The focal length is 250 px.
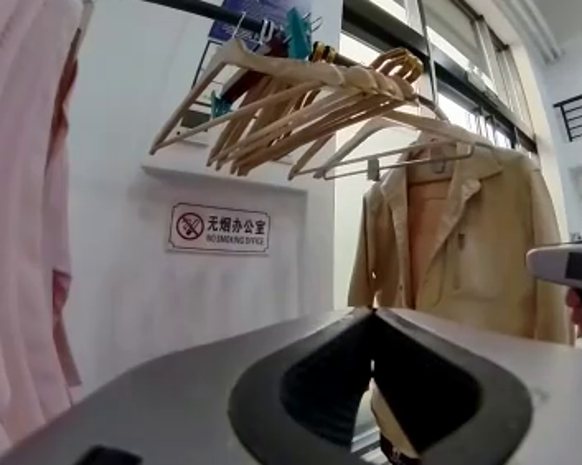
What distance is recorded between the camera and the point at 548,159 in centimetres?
196.8

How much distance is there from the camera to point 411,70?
0.720 feet

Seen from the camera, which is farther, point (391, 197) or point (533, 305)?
point (391, 197)

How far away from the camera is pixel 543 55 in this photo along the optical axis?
2.040 meters

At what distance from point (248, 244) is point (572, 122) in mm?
4635

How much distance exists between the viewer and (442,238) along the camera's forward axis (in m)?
0.427

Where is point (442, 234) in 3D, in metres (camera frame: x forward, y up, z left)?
(0.429, -0.014, -0.292)

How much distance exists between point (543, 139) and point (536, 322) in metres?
3.544

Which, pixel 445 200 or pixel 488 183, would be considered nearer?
pixel 488 183

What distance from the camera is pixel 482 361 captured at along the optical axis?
56 millimetres

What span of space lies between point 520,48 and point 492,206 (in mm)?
4356

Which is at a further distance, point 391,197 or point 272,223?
point 272,223

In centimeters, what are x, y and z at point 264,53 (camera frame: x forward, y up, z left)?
(31.9, 25.7, 5.3)

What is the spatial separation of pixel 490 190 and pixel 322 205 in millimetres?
462

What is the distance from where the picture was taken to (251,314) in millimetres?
684

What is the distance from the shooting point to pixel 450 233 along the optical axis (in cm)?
44.1

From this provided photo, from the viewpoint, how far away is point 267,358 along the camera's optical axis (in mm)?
78

